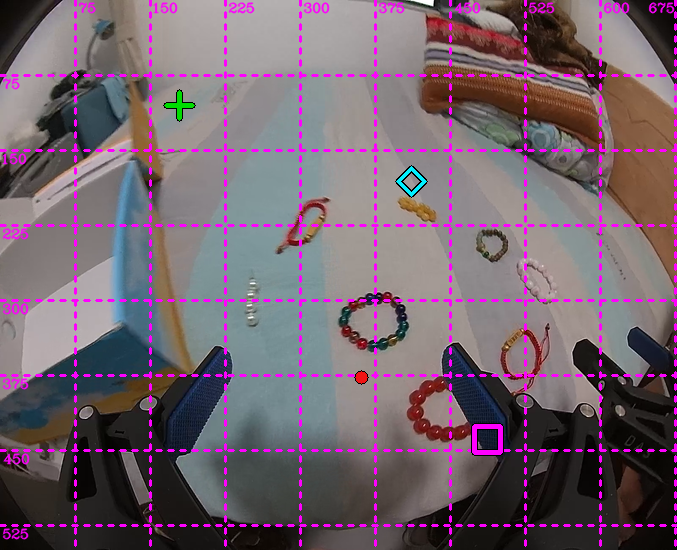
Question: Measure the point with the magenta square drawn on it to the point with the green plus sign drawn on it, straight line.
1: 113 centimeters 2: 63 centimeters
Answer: 1

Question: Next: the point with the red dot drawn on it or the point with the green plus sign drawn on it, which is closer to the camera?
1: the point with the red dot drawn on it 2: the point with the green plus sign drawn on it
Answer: 1

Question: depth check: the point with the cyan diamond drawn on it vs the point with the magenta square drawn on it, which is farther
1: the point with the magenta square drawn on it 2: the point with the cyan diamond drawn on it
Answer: 2

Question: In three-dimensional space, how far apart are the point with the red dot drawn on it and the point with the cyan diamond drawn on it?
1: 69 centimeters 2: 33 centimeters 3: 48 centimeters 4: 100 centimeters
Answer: 2

